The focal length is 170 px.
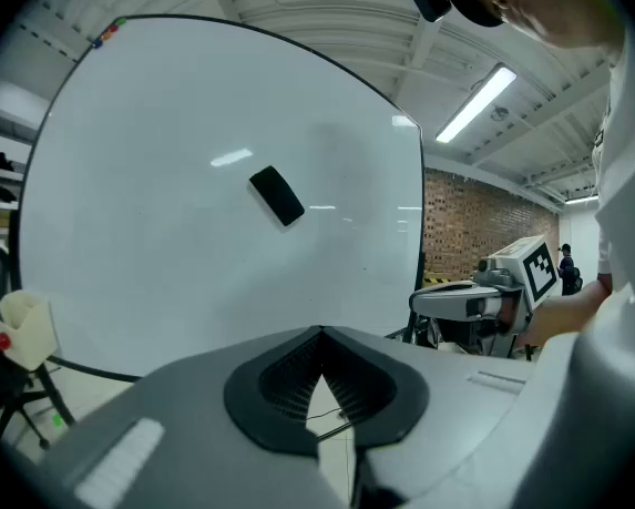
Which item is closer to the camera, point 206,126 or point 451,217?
point 206,126

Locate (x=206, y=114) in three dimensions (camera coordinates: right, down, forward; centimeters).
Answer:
(-21.9, -27.1, 23.3)

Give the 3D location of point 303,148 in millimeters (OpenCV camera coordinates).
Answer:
(-34, -243, 342)

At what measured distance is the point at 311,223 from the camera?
37.0cm

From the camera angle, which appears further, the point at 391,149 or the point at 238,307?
the point at 391,149

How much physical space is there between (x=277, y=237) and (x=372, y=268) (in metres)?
0.30

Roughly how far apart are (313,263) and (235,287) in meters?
0.17

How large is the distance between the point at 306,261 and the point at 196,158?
11.88 inches

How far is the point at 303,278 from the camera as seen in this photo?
0.37 metres

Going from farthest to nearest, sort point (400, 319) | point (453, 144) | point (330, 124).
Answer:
point (453, 144)
point (400, 319)
point (330, 124)

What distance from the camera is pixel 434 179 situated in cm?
254.4

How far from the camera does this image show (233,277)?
29.5 centimetres

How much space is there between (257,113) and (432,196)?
3.25 meters

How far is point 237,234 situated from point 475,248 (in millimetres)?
3931

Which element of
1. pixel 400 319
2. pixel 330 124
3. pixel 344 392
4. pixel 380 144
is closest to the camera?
pixel 344 392

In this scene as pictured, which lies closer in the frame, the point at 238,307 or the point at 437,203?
the point at 238,307

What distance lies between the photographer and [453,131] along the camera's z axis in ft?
4.59

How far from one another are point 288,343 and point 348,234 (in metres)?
0.37

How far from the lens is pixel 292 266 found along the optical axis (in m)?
0.35

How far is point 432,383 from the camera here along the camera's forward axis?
0.137 feet

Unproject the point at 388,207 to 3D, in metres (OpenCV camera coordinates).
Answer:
(0.228, -0.150, 0.502)

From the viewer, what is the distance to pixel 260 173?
29.0 cm

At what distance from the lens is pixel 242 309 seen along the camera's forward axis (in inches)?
12.06
